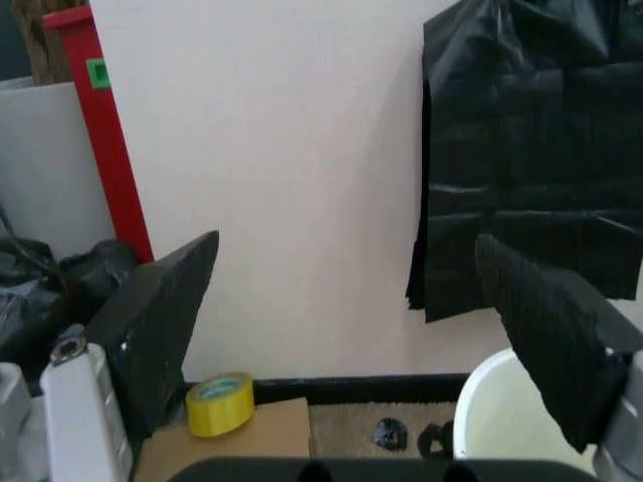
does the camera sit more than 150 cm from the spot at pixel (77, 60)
no
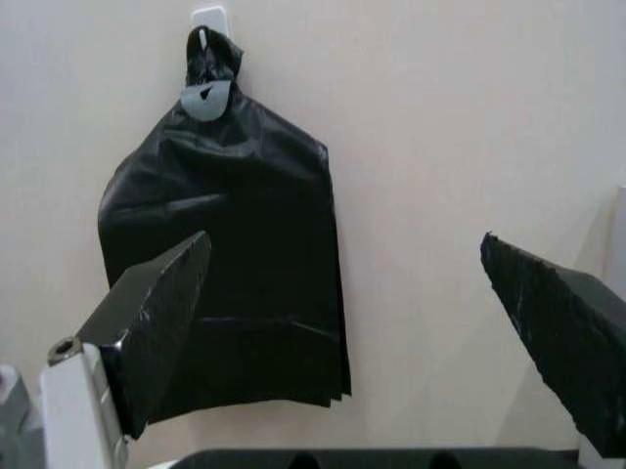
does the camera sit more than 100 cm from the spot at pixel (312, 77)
no
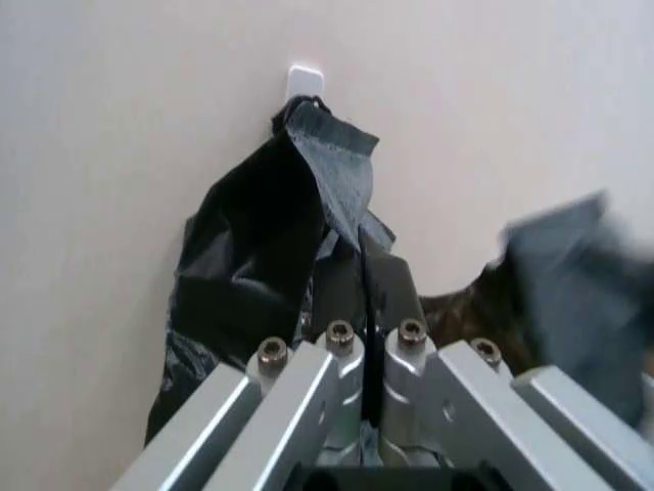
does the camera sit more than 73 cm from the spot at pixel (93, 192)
no
